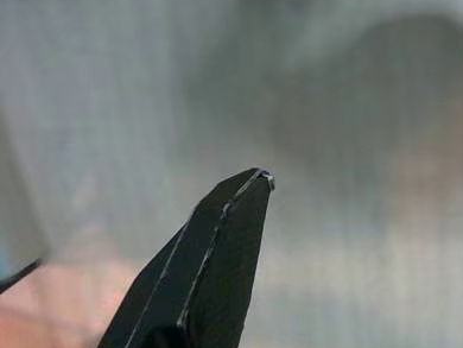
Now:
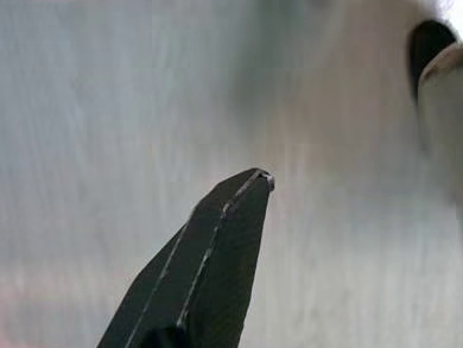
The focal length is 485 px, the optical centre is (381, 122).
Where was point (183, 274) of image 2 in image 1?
on the gripper
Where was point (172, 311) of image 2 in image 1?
on the gripper
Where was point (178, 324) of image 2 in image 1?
on the gripper
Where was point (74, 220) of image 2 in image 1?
hidden
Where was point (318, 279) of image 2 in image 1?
out of view
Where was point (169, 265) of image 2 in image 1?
on the gripper
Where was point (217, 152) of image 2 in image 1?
[403, 147]
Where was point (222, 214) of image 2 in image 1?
on the gripper
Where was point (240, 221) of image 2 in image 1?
on the gripper
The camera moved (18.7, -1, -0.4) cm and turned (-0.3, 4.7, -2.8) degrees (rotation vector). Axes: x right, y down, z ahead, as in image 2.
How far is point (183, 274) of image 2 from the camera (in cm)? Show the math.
Same point in image 1: it moves with the camera, so can't triangulate
Estimated depth ≈ 7.3 cm
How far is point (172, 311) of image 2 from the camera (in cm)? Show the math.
Same point in image 1: it moves with the camera, so can't triangulate
Estimated depth ≈ 6.7 cm
